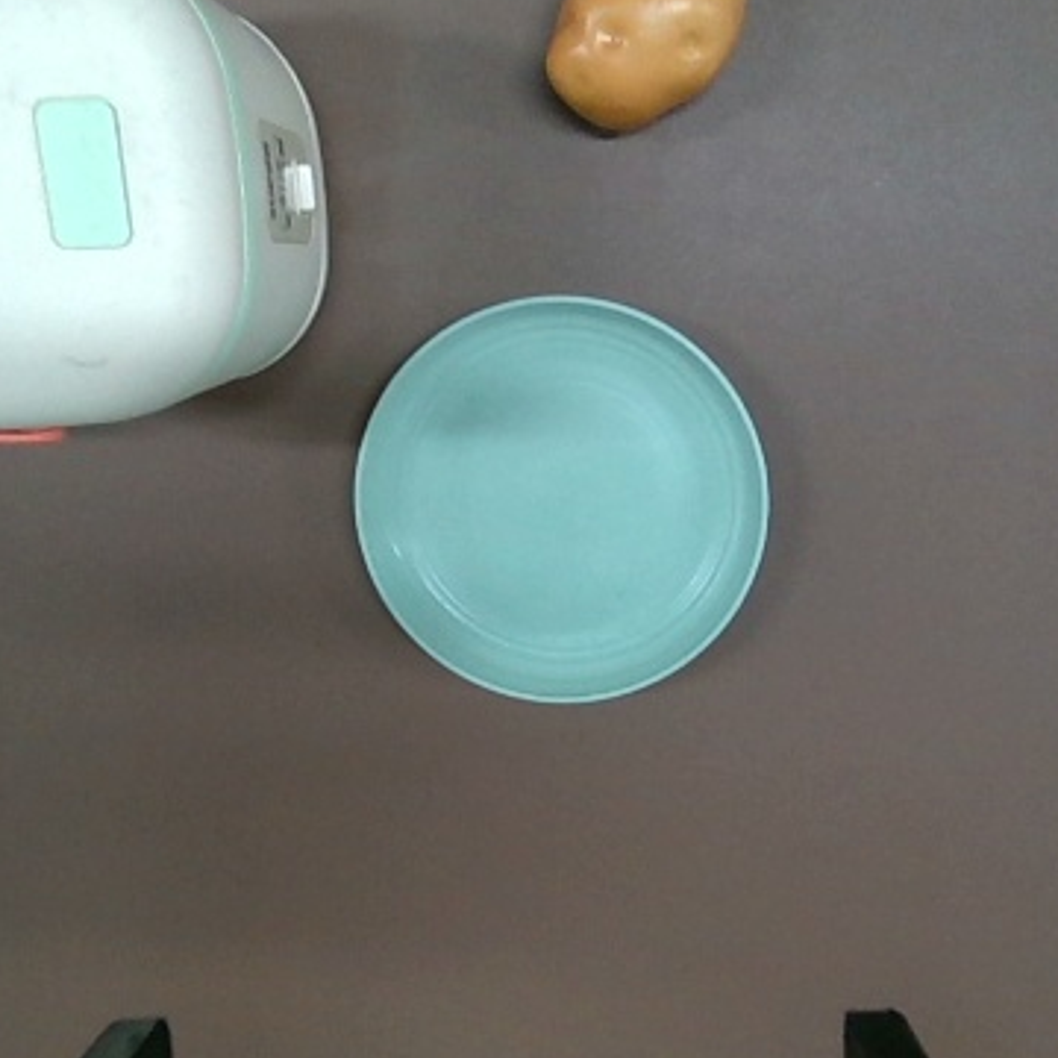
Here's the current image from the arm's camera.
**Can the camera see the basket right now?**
no

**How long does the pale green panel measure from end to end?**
about 0.045 m

